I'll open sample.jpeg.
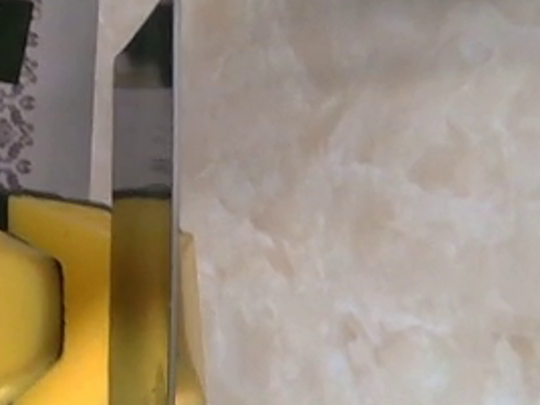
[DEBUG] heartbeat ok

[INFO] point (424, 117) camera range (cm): 33.2
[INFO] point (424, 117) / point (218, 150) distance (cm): 17.6
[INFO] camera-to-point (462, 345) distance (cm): 31.2
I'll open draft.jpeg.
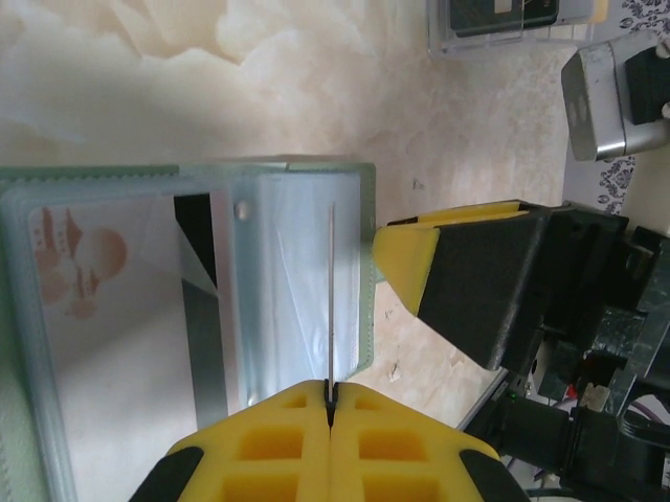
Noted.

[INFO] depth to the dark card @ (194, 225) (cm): 13.2
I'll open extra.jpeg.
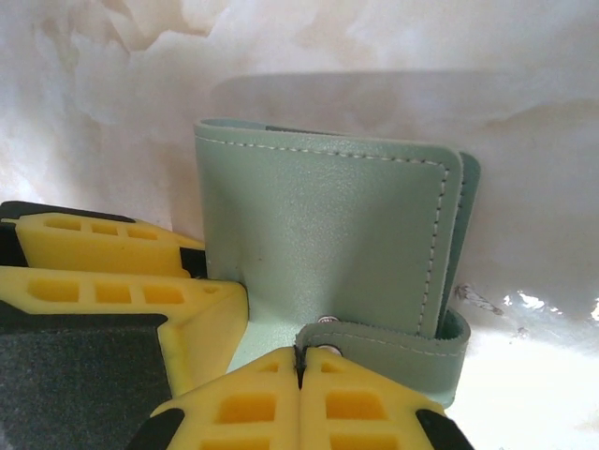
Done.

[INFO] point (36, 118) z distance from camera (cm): 16.0
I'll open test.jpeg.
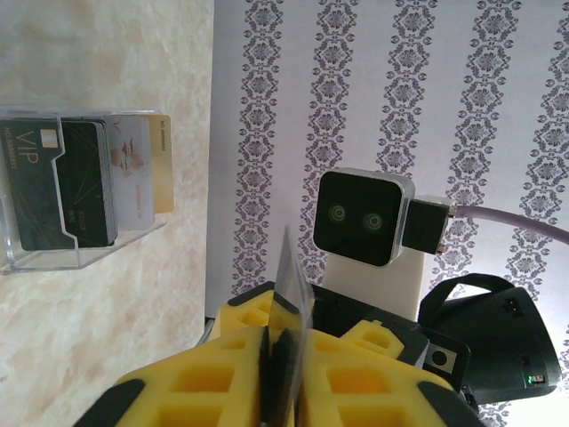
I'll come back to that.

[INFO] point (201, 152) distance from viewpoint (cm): 58.7
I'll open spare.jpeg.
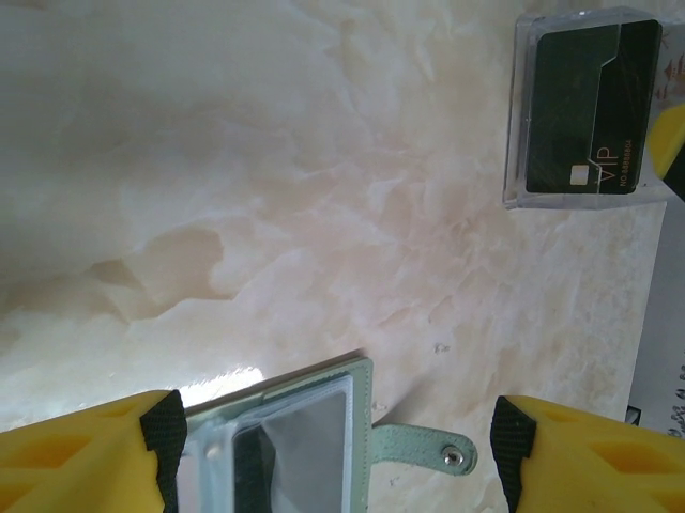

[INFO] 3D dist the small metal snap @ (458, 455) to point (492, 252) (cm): 12.0
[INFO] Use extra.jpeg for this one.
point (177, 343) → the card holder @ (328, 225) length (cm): 4.3
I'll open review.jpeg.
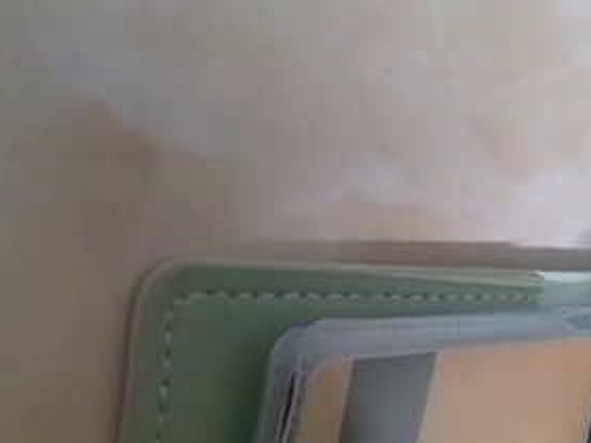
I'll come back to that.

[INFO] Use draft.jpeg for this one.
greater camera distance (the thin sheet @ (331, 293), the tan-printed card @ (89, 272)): thin sheet
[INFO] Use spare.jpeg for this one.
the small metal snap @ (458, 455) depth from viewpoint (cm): 20.4
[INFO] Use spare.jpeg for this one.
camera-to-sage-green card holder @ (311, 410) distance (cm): 17.0
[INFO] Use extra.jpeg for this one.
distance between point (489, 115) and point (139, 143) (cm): 11.5
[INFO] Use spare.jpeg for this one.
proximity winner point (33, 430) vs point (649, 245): point (33, 430)
